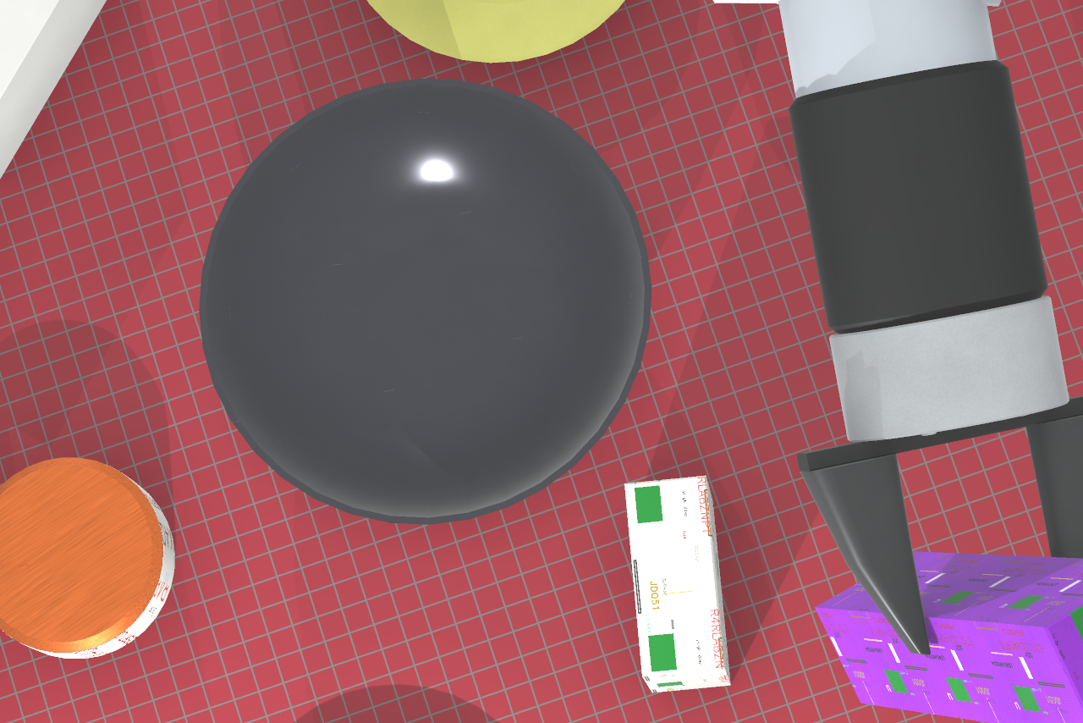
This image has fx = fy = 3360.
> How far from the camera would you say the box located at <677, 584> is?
Around 1.38 m
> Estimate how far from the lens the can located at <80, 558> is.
Around 1.45 m
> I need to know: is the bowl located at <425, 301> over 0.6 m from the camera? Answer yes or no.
Yes
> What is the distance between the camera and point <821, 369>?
Around 1.47 m
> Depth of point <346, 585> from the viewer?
Around 1.47 m
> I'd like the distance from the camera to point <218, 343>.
Around 1.44 m
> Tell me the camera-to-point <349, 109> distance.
Around 1.45 m
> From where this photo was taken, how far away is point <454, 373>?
Around 1.48 m
